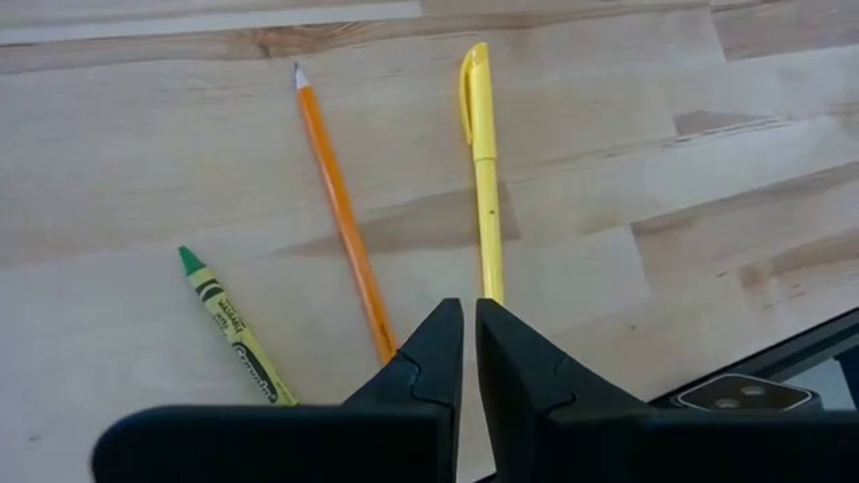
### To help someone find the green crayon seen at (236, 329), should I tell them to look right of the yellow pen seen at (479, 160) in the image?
no

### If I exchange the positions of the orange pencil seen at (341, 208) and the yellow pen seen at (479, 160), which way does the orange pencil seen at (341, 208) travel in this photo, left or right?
right

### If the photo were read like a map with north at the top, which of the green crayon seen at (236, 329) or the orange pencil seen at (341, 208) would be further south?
the green crayon

